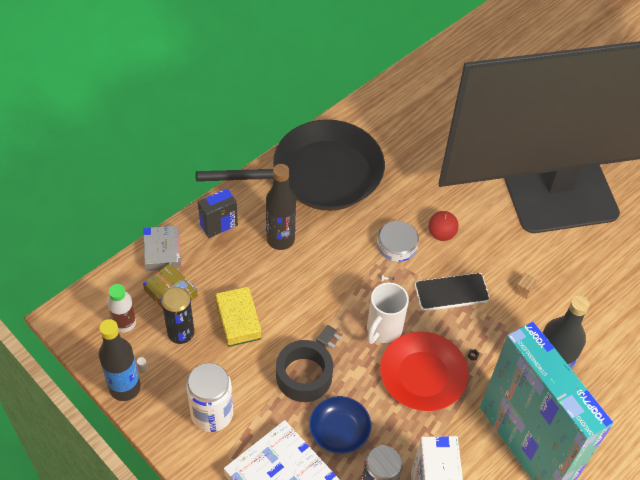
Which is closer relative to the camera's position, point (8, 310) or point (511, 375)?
point (511, 375)

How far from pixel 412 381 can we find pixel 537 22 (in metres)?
1.045

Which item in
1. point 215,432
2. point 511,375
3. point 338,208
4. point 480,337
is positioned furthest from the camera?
point 338,208

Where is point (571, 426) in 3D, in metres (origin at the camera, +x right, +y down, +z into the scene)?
(0.403, 0.299, 1.665)

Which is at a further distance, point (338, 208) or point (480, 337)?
point (338, 208)

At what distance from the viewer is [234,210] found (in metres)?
2.133

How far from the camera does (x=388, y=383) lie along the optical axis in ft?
6.473

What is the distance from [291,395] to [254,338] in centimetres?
14.4

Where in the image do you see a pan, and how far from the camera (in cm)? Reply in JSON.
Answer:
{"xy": [321, 164], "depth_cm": 227.7}

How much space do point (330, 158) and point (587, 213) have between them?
56.6 cm

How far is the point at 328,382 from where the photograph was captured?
1948 millimetres

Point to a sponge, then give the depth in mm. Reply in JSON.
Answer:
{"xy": [238, 316], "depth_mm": 2020}

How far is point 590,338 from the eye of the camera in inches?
81.17

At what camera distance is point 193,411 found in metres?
1.871

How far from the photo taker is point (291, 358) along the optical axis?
199.2 centimetres

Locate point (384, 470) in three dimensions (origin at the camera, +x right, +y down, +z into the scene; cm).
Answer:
(10.9, 38.8, 175.1)

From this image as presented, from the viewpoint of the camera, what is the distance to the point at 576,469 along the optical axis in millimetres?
1780

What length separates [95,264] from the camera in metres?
2.973

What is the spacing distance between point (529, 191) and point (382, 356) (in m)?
0.529
